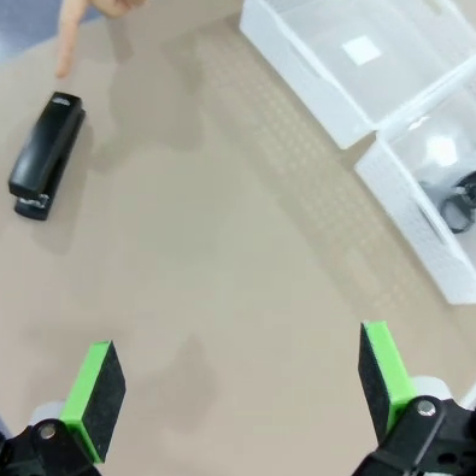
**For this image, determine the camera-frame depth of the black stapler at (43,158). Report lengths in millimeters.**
The depth is 355 mm.

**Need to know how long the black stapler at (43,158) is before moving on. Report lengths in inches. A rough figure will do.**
About 5 in.

